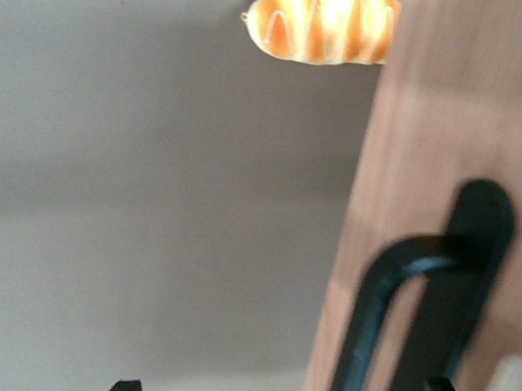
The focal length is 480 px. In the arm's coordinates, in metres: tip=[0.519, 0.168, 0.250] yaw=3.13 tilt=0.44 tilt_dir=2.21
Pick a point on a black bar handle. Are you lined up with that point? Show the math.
Black bar handle: at (412, 364)
Going straight down, the gripper lands at: (209, 126)
Gap right in the picture ≈ 0.048 m
Gap up in the picture ≈ -0.008 m
Picture right, in the arm's axes = (cos(yaw), sin(yaw)) = (cos(3.13), sin(3.13)) = (-1.000, 0.012)
Picture up, in the arm's axes = (-sin(yaw), cos(yaw)) = (-0.012, -1.000)
Move = gap right × picture right + gap up × picture up = 0.048 × (-1.000, 0.012) + (-0.008) × (-0.012, -1.000) = (-0.048, 0.009) m
Target = tip + move = (0.519, 0.168) + (-0.048, 0.009) = (0.471, 0.177) m
Distance to move = √((-0.048)² + 0.009²) = 0.049 m
Lined up (within 0.02 m)? 0.049 ≥ 0.02, so no
